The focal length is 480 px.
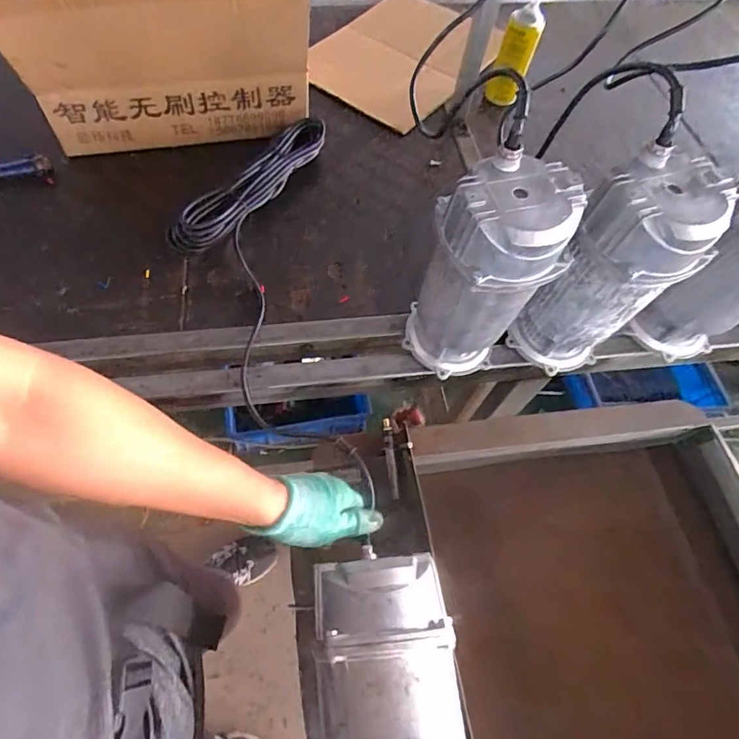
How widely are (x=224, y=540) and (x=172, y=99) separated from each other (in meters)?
1.03

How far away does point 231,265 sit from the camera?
2.435 feet

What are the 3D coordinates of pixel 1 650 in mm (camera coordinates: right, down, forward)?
(-182, 137, 237)

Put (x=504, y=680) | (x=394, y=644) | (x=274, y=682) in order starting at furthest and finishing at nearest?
(x=274, y=682) > (x=504, y=680) > (x=394, y=644)

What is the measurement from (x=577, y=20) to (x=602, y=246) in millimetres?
1115

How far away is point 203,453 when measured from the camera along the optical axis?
425 millimetres

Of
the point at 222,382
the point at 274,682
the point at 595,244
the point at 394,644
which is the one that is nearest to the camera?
the point at 394,644

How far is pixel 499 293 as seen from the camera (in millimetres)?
510

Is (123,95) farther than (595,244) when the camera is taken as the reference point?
Yes

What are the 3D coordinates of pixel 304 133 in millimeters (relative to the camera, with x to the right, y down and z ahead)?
(-118, -429, 833)

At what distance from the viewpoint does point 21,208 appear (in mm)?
784

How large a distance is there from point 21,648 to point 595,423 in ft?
2.12

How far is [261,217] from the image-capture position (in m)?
0.78

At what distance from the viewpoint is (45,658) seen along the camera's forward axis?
27.1 cm

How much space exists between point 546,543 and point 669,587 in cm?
15.6

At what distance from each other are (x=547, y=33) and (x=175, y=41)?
1.04 meters

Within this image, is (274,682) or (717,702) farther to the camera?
(274,682)

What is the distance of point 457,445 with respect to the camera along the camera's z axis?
0.66 meters

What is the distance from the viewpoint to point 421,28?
1.18 metres

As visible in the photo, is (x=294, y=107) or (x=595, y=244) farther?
(x=294, y=107)

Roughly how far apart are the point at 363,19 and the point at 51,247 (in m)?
0.90

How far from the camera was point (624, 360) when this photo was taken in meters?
0.77

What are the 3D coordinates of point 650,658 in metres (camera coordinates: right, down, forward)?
(0.369, 0.377, 0.706)
